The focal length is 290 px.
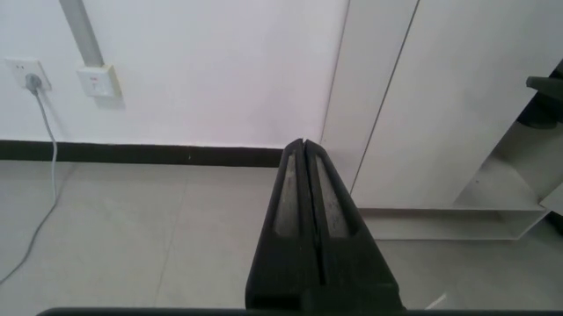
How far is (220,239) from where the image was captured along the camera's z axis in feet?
2.48

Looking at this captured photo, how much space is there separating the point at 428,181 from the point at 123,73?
2.582ft

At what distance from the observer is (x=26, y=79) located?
713mm

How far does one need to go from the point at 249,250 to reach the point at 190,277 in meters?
0.15

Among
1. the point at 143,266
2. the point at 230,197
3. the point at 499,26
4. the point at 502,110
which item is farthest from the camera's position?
the point at 230,197

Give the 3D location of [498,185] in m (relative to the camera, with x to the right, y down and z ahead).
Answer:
(0.624, 0.069, 0.795)

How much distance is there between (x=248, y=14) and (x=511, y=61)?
52.7 centimetres

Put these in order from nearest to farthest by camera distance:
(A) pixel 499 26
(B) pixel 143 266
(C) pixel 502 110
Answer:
(A) pixel 499 26, (C) pixel 502 110, (B) pixel 143 266

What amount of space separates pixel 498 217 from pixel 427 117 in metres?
0.60

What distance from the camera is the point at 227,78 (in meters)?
0.75

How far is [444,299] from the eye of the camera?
0.70m

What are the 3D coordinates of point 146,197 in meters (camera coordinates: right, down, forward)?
(-0.377, 0.105, 0.821)

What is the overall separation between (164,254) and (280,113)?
0.48m

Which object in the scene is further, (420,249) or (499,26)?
(420,249)

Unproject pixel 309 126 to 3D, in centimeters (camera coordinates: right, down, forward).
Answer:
(9.4, -10.5, 86.7)

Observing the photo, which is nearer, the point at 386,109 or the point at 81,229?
the point at 386,109

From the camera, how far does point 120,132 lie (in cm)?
83.3

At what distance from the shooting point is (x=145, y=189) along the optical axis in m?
0.84

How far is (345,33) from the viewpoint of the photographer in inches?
26.49

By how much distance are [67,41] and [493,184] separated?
116.9 centimetres

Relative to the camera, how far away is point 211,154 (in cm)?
89.2

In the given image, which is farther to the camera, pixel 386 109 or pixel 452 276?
pixel 452 276

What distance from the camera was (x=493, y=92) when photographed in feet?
1.63
